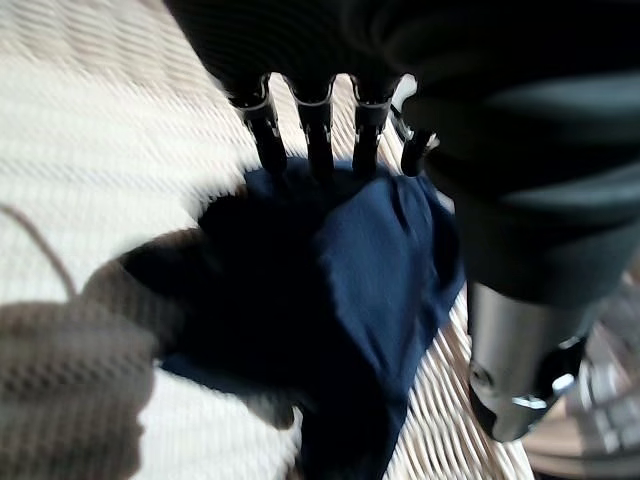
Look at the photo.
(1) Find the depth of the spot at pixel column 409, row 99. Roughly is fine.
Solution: Measured from the camera, the spot at pixel column 409, row 99 is 6 cm away.
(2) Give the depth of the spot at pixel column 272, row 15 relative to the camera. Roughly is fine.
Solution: The spot at pixel column 272, row 15 appears at a camera distance of 7 cm.
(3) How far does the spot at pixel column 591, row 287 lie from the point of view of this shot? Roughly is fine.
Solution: The camera sees the spot at pixel column 591, row 287 at a depth of 6 cm.
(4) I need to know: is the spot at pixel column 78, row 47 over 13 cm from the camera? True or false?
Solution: True.
